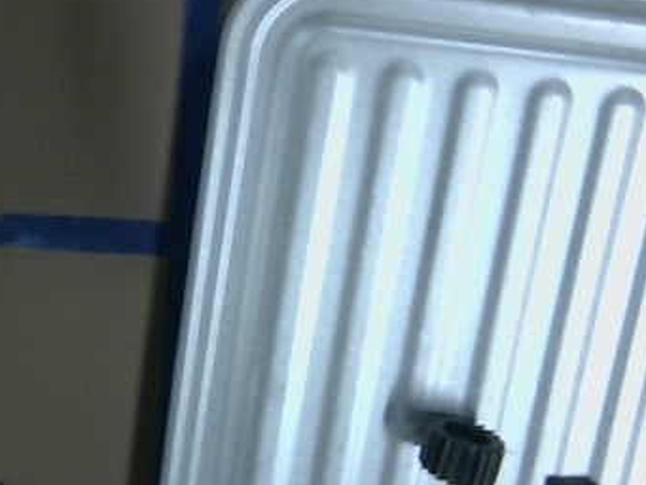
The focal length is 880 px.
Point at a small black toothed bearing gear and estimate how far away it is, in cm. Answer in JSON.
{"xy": [459, 449], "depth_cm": 23.0}
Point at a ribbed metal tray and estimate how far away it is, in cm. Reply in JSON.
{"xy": [497, 188], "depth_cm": 23.8}
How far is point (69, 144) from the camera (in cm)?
23.5
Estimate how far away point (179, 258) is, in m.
0.24
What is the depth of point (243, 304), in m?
0.24
